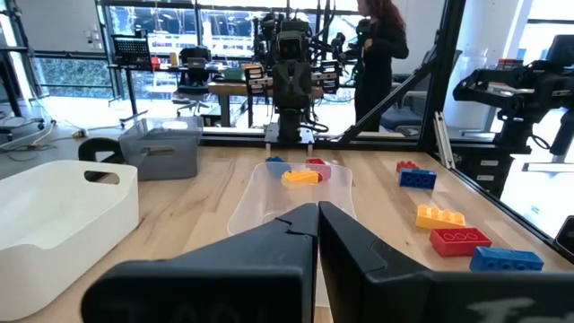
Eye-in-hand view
Which direction and how far sideways to align the fingertips with the red block at column 455, row 242? Report lengths in inches. Reply in plain English.
The TCP must translate sideways to align with the red block at column 455, row 242, by 8.0 inches to the right.

Compute the distance along the gripper's forward axis from the finger tips to the red block at column 455, row 242. Report lengths in inches. Reply in plain English.
Along the gripper's pointing direction, the red block at column 455, row 242 lies ahead of the fingertips by 8.7 inches.

Compute the distance between the fingertips and the yellow brick at column 433, row 218. Report lengths in inches. Reply in plain English.
The distance from the fingertips to the yellow brick at column 433, row 218 is 15.2 inches.

Could you work out the full three-part move from my fingertips to the blue block at column 493, row 259? Report lengths in inches. Reply in plain English.
From the current fingertip position, the blue block at column 493, row 259 is reached by moving 8.9 inches to the right, 6.4 inches down and 7.1 inches forward.

What vertical jog, in the gripper's own frame, puts the fingertips in line with the red block at column 455, row 242? Report lengths in inches. Reply in plain English.
The up/down move of the end effector in its own frame that lines it up with the red block at column 455, row 242 is 6.6 inches down.

